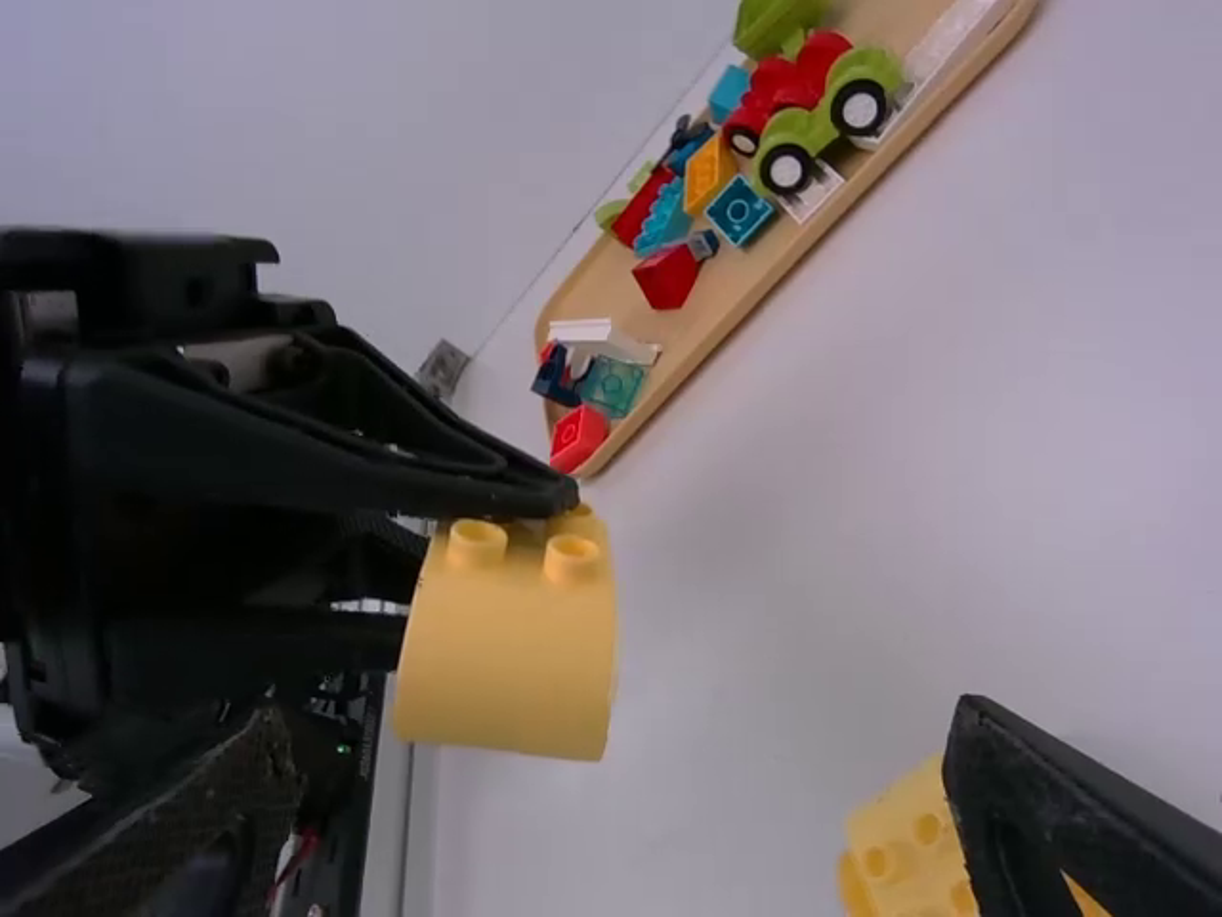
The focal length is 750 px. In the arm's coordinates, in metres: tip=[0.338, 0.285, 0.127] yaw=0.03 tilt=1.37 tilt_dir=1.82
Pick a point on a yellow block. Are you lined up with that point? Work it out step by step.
Yellow block: pixel (506, 660)
Spot straight below the gripper: below the image
Gap right in the image: about -0.015 m
Gap up in the image: about 0.015 m
Image right, in the arm's axes = (cos(yaw), sin(yaw)) = (cos(0.03), sin(0.03)) = (1.000, 0.030)
Image up, in the arm's axes = (-sin(yaw), cos(yaw)) = (-0.030, 1.000)
Move = gap right * image right + gap up * image up = -0.015 * (1.000, 0.030) + 0.015 * (-0.030, 1.000) = (-0.015, 0.015) m
Target = tip + move = (0.338, 0.285) + (-0.015, 0.015) = (0.323, 0.300) m
Distance to move = sqrt((-0.015)^2 + 0.015^2) = 0.021 m
Lined up (within 0.02 m)? 0.021 >= 0.02, so no
